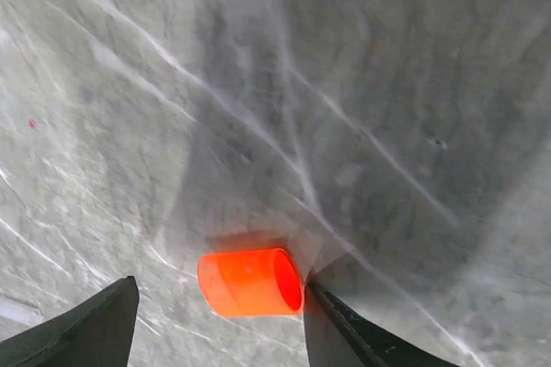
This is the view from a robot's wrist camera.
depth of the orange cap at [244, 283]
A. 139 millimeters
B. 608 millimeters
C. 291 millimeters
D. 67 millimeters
A. 139 millimeters
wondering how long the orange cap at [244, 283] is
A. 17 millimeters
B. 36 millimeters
B. 36 millimeters
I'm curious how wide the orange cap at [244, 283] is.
23 millimeters
